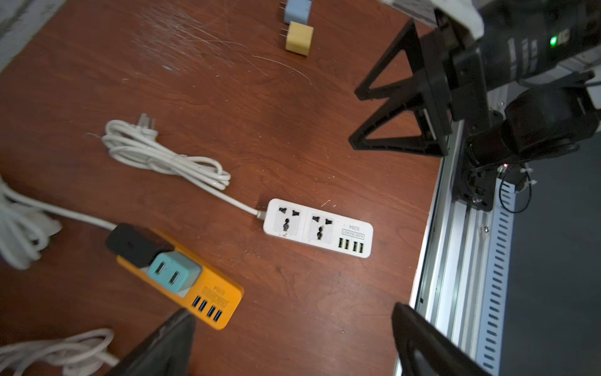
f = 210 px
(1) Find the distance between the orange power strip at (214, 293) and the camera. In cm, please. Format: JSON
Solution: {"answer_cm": 27.2}
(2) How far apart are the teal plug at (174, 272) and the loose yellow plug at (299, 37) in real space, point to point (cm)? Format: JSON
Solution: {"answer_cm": 39.2}
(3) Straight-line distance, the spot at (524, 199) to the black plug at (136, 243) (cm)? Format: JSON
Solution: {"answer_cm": 61.6}
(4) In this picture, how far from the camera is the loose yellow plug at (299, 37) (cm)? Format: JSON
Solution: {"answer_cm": 37.3}
